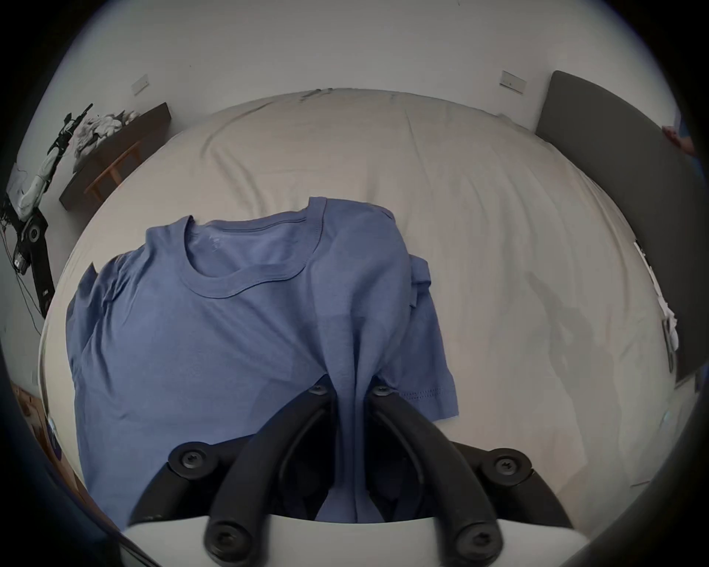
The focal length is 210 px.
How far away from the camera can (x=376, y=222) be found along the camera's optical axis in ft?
0.585

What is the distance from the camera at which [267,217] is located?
0.652 ft

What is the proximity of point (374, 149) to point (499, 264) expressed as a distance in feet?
0.847

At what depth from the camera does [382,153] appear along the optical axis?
0.289 metres

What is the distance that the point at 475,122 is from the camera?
0.503m

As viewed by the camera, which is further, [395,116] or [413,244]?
[395,116]

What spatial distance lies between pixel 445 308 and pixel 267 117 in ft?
2.285

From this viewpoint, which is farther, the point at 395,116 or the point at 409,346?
the point at 395,116

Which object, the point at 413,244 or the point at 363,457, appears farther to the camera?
the point at 413,244

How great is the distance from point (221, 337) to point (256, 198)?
17.2cm

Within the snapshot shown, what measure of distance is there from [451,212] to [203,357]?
27.9 cm

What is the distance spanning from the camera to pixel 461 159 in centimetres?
29.7

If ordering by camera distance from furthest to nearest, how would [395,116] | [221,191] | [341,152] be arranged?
[395,116], [341,152], [221,191]

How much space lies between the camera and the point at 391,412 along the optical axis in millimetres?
70

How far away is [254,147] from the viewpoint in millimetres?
325

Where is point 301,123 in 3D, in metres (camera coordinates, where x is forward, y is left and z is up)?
(0.395, 0.128, 0.384)

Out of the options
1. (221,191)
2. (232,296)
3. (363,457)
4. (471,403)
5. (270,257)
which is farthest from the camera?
(221,191)

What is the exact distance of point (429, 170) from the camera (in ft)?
0.859

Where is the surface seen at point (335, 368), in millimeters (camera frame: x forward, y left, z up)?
(106, 10, -45)

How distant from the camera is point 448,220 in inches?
8.04

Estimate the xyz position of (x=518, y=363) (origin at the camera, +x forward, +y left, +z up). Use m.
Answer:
(0.126, -0.129, -0.063)

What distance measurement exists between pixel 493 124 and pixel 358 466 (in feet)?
3.343

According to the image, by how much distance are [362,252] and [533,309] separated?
0.168 m
